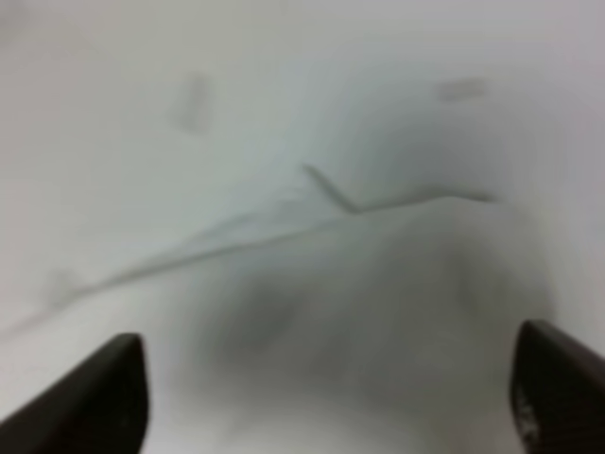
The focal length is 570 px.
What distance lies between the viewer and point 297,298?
23.6 cm

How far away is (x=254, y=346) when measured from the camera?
23.0cm

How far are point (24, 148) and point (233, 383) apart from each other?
12.4 cm

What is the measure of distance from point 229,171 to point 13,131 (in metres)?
0.09

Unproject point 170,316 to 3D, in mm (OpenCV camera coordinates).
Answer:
(-51, 36, 225)

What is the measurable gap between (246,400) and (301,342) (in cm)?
3.1

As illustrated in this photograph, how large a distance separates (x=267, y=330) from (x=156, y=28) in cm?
13.9

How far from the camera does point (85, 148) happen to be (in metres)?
0.24

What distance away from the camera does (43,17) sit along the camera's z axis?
23.9cm

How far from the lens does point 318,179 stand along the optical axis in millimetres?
246

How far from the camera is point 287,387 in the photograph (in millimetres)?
231

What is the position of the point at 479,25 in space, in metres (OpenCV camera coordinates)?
(0.086, -0.096, 0.280)

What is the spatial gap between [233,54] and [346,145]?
6.7 cm

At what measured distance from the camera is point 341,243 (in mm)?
244

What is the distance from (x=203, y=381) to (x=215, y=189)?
0.257 feet

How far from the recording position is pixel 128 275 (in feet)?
0.76

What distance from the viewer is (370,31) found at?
0.26 metres

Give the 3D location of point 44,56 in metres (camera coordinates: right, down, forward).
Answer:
(-0.105, -0.069, 0.237)
